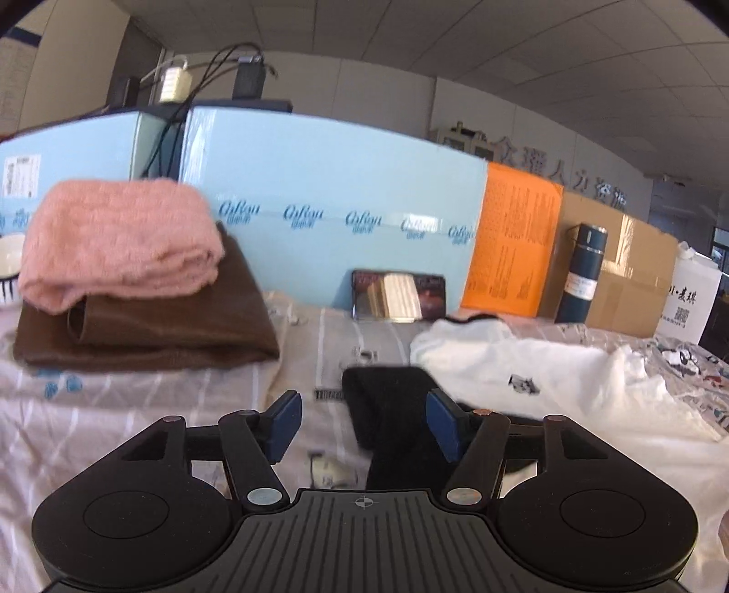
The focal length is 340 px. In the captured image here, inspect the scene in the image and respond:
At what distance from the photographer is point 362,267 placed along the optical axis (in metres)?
0.50

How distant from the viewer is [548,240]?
60.7cm

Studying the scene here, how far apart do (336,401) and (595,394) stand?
0.30m

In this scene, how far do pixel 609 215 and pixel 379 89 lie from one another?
12.335ft

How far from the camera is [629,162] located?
4.00 metres

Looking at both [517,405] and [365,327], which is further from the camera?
[365,327]

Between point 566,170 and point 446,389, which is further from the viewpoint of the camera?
point 566,170

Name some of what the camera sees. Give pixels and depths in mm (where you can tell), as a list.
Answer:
- patterned bed sheet (137,411): 200 mm
- white shirt (547,388): 341 mm
- black sleeve (392,420)
- folded brown garment (155,324): 241 mm
- folded pink knit (119,242): 238 mm
- light blue board (328,215): 452 mm

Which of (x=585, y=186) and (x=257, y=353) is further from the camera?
(x=585, y=186)

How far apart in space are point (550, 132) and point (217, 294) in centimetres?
508.6

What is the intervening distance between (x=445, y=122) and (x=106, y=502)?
4405 millimetres

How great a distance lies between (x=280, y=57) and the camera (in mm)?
3071

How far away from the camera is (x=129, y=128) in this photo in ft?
1.06

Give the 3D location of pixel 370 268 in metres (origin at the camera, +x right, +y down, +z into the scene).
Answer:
(0.007, -0.068, 0.501)

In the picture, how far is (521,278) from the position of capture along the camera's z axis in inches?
24.87

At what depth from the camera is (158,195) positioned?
0.29 metres

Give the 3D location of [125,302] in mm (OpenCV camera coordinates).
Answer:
(-206, -11, 241)

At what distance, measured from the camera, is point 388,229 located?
0.49 m
